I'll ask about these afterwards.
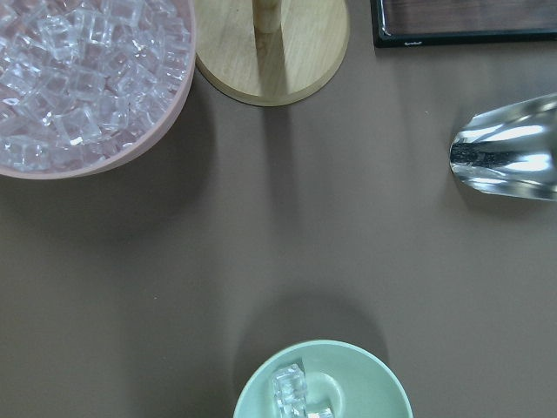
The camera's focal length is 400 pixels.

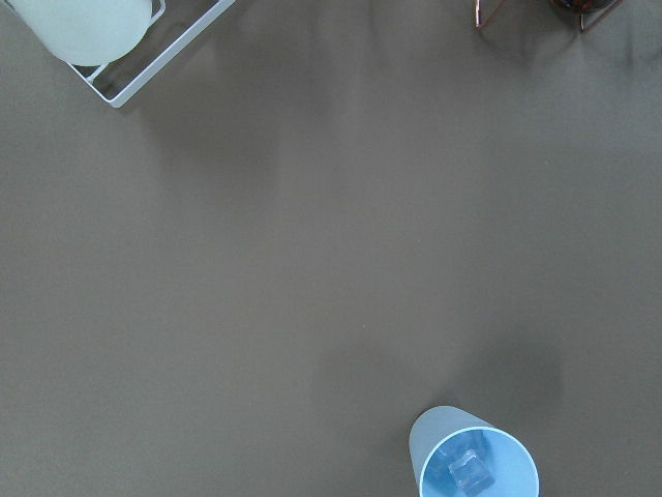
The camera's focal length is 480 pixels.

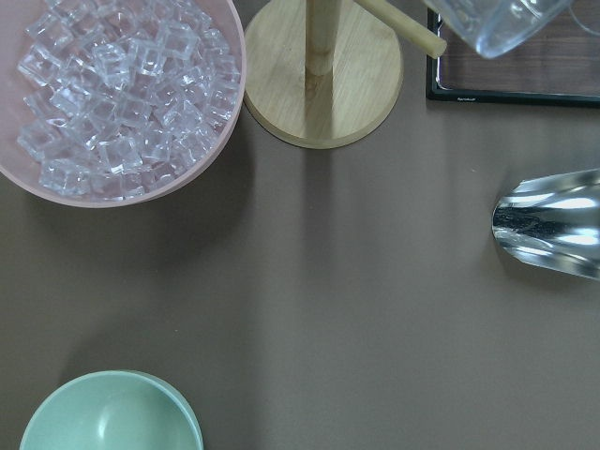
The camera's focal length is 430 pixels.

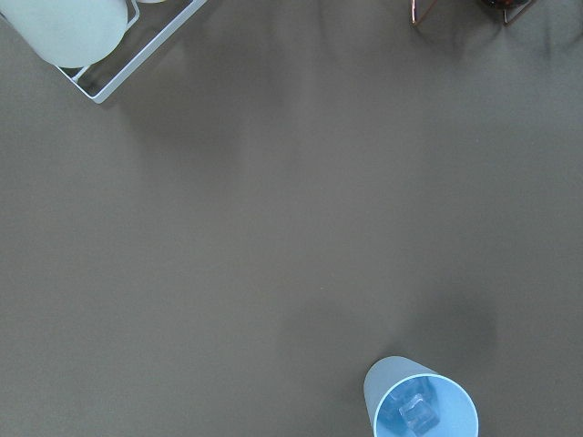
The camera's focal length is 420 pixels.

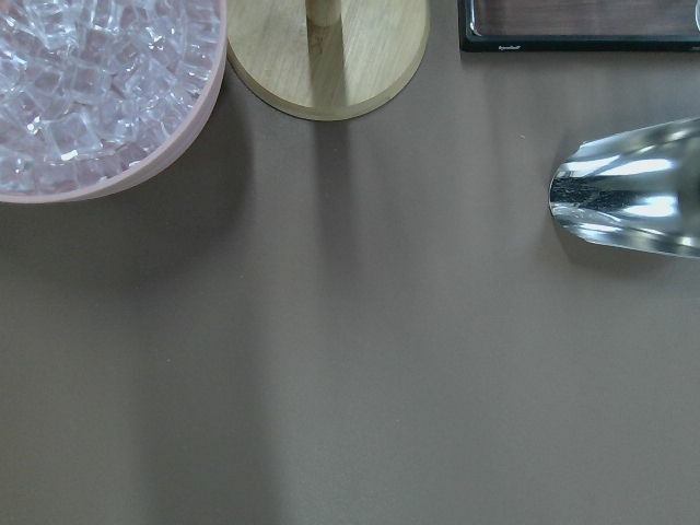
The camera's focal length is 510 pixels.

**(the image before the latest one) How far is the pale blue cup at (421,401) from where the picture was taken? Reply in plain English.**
The camera is separated from the pale blue cup at (421,401) by 36cm.

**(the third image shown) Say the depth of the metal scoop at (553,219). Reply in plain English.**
The depth of the metal scoop at (553,219) is 37cm.

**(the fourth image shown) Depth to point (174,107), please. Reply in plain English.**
Point (174,107) sits 39cm from the camera.

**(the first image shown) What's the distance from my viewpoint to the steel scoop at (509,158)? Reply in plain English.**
Along the camera's viewing axis, the steel scoop at (509,158) is 36cm out.

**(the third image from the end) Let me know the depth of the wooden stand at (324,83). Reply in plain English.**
The image puts the wooden stand at (324,83) at a depth of 39cm.

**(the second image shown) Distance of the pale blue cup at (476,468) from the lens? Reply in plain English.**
The distance from the camera to the pale blue cup at (476,468) is 36cm.

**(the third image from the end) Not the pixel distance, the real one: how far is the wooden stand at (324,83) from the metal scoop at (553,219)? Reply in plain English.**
From the wooden stand at (324,83) to the metal scoop at (553,219) it is 23cm.

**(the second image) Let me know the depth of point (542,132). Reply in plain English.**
From where the picture was taken, point (542,132) is about 40cm away.

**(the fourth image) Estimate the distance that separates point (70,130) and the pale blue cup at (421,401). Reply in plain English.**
The pale blue cup at (421,401) lies at a distance from point (70,130) of about 39cm.

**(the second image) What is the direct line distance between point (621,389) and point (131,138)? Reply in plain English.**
A straight line from point (621,389) to point (131,138) would be 45cm long.

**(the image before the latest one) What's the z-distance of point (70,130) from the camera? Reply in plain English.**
The distance between the lens and point (70,130) is 38cm.

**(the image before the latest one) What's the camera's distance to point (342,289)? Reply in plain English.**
The range from the camera to point (342,289) is 39cm.

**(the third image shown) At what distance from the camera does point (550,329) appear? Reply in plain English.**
Measured from the camera, point (550,329) is 38cm away.

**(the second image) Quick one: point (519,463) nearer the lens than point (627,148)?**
Yes

